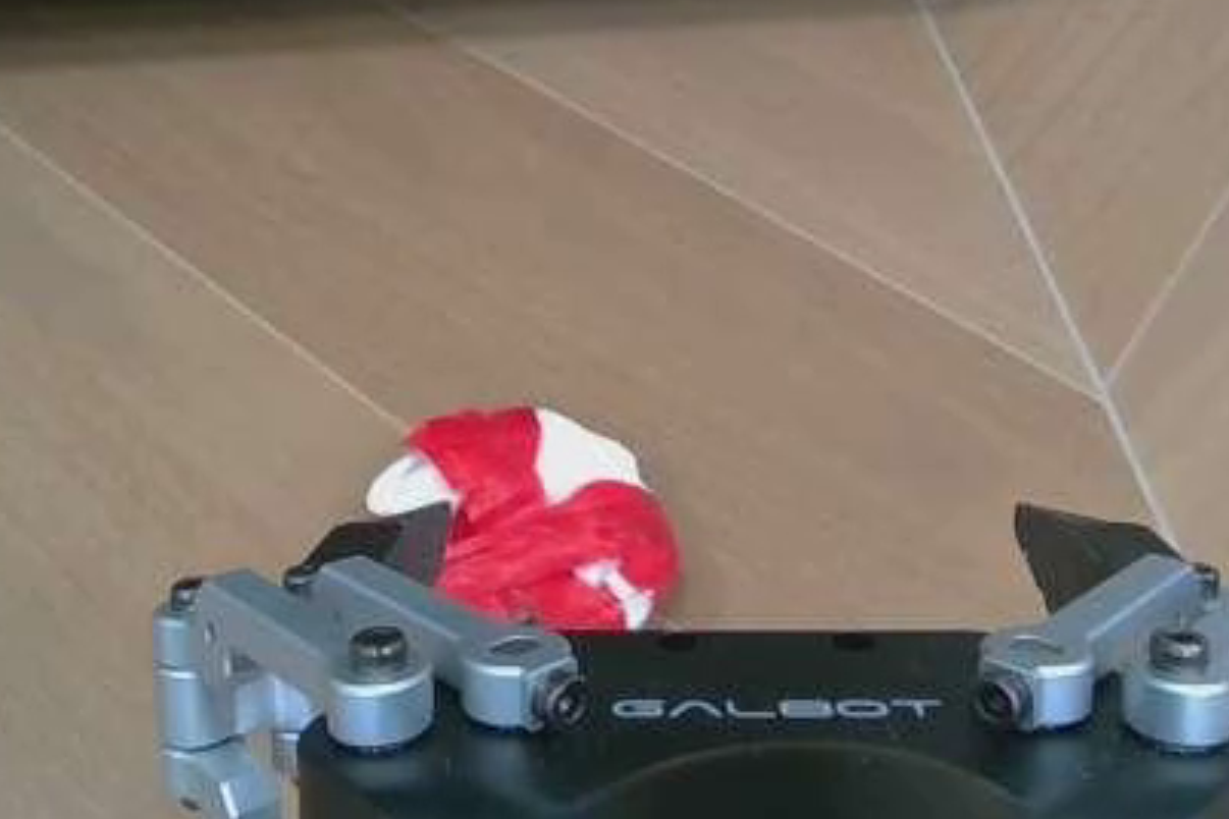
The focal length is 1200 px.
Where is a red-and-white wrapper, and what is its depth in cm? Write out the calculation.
Pixel: (530, 514)
Edge pixels: (404, 455), (672, 589)
Size in the image = sqrt((672 - 404)**2 + (589 - 455)**2) = 300 px
Real size ~ 7.5 cm
Depth = focal length * real size / size in the image = 1200 * 7.5 / 300 = 30.0 cm
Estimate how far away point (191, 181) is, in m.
0.410
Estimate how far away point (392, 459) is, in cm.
34.1
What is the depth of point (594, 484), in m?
0.306
